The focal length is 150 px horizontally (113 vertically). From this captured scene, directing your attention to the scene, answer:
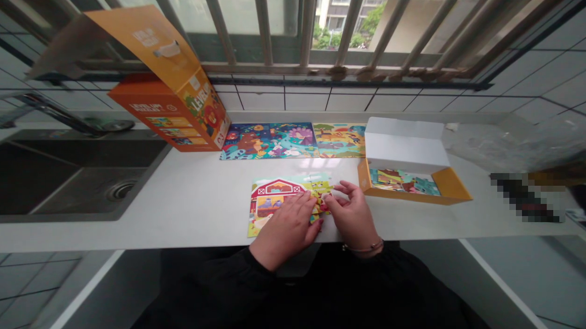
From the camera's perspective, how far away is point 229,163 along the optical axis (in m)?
0.449

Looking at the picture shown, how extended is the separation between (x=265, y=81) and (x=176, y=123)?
29.6 centimetres

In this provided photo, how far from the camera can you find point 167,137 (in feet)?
1.354

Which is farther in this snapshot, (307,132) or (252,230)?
(307,132)

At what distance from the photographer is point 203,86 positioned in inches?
15.58

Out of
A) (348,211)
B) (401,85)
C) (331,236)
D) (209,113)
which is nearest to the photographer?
(348,211)

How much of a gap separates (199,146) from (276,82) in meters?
0.345

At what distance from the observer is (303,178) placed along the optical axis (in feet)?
1.359

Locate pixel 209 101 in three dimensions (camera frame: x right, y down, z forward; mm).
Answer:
(-230, -233, 421)

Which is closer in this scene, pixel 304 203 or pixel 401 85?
pixel 304 203

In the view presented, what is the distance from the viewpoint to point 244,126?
0.576 m

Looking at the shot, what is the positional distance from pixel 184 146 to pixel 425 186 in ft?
2.288

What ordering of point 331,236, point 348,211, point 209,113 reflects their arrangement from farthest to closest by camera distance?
point 209,113 → point 331,236 → point 348,211

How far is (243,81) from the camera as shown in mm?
455

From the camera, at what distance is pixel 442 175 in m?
0.398

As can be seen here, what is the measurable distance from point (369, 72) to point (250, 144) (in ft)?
1.511

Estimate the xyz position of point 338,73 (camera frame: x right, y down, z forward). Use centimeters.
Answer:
(13.4, -35.5, 44.0)

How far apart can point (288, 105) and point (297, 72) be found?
125 mm

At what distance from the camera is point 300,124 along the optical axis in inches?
23.16

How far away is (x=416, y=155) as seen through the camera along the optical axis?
0.425 m

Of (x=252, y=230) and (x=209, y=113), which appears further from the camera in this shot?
(x=209, y=113)

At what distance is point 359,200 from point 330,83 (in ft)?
1.517

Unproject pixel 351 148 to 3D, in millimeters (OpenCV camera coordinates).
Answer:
(198, -72, 505)
